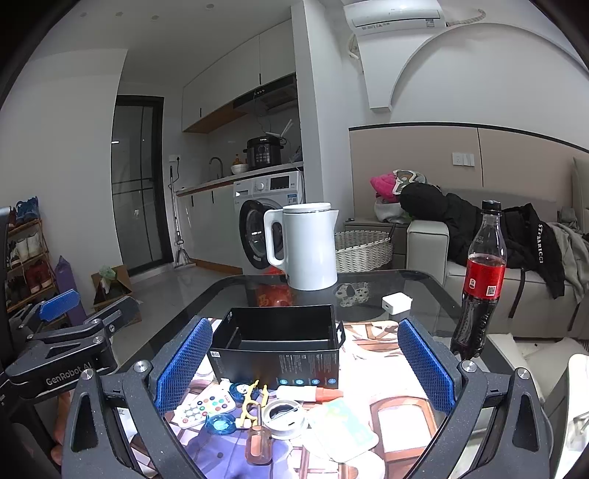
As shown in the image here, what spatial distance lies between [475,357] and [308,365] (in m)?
0.278

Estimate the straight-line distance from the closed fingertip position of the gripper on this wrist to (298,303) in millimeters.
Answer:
418

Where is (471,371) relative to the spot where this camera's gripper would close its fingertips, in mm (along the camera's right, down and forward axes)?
(62, 8, -69)

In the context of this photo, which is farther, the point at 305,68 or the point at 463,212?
the point at 305,68

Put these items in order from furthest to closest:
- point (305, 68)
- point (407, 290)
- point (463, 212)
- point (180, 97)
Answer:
point (180, 97) > point (305, 68) > point (463, 212) > point (407, 290)

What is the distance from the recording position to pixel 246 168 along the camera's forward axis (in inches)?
66.41

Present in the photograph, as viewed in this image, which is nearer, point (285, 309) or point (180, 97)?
point (285, 309)

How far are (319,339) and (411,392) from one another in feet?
0.608

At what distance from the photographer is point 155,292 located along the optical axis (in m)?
1.727

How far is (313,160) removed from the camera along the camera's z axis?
1.279 metres

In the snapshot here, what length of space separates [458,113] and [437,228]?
1121mm

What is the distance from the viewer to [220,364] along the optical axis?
26.5 centimetres

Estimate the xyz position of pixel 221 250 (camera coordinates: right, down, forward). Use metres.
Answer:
(-0.813, -0.053, 2.101)

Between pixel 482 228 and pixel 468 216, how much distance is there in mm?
977

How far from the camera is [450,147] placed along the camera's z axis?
1.240 metres

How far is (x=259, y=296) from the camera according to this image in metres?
0.597

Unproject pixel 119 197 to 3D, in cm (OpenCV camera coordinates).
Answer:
(-198.9, -61.8, 174.8)

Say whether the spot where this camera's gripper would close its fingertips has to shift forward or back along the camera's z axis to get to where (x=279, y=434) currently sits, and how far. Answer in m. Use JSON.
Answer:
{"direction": "forward", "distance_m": 0.064}

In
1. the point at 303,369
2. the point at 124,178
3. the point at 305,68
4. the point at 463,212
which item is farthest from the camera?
the point at 124,178

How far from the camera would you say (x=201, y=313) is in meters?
0.534

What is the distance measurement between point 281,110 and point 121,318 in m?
2.296

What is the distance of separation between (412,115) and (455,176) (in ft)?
1.866

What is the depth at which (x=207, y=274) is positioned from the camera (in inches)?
84.39

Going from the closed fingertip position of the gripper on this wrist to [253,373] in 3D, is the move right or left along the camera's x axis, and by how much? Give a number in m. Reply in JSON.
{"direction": "left", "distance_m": 0.069}

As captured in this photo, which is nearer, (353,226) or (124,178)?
(353,226)

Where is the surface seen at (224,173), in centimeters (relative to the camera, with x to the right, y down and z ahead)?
(-96.8, -98.5, 247.0)

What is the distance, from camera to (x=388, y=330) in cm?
38.6
